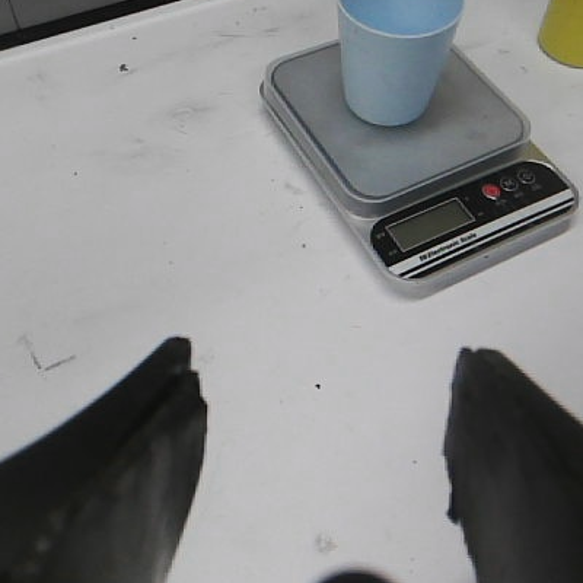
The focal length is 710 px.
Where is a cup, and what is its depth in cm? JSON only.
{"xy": [401, 6], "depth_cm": 45.4}
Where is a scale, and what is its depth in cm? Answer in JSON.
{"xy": [446, 194], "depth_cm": 45.6}
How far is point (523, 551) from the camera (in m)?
0.090
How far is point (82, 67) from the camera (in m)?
0.546
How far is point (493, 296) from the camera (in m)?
0.437
